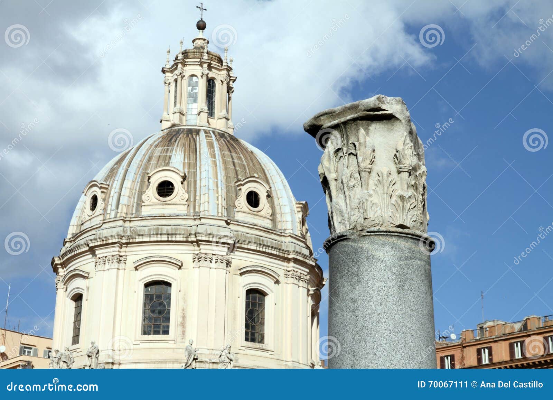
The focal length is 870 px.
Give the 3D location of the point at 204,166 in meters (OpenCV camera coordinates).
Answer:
(-4.09, -1.93, 49.91)

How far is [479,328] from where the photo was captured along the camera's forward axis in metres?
57.0

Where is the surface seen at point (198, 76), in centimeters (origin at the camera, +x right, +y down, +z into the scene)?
(-507, -808, 5712)

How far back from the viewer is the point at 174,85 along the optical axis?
58.0 metres

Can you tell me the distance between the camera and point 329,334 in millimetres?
11031

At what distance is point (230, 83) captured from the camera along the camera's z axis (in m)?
58.4

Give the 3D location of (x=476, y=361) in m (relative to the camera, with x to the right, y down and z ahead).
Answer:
(12.53, 10.11, 54.81)

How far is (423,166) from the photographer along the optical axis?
11.5 metres

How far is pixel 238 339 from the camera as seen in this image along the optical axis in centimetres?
4684

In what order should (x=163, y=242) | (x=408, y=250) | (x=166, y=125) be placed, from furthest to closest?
1. (x=166, y=125)
2. (x=163, y=242)
3. (x=408, y=250)

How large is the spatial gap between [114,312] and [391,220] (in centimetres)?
3771

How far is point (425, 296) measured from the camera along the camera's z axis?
1084 cm

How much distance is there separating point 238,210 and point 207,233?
3.22 metres

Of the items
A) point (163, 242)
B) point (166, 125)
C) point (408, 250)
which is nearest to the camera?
point (408, 250)

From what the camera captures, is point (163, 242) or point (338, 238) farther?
point (163, 242)

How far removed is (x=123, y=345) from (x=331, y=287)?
121ft

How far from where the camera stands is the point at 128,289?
156 feet

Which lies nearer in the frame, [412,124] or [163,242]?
[412,124]

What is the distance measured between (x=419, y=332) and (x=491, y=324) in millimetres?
48070

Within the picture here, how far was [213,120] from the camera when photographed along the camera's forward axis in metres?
56.5

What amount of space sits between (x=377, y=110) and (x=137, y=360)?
36.2m

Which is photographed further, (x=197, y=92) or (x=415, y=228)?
(x=197, y=92)

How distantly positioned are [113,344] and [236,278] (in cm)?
743
